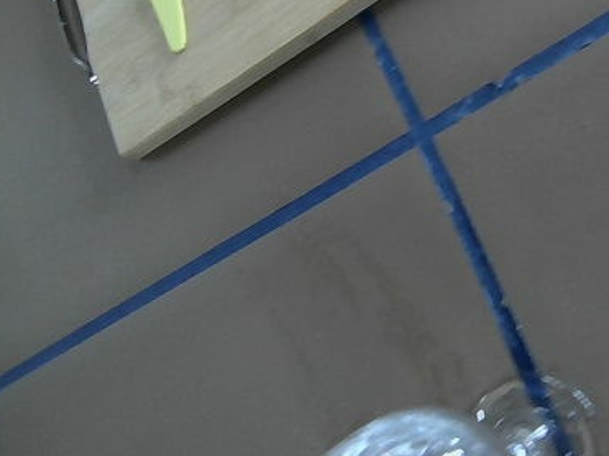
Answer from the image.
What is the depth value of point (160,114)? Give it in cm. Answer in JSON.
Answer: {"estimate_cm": 49.6}
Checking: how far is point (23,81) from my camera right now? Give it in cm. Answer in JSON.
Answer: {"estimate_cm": 59.0}
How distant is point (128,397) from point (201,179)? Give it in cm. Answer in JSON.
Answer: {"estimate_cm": 15.4}
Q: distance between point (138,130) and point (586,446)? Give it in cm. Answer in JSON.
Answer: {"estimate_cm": 33.0}
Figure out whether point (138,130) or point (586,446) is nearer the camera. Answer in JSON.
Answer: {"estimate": "point (586,446)"}
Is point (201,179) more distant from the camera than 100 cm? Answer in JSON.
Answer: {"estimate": false}
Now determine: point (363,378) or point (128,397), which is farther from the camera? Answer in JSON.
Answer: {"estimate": "point (128,397)"}
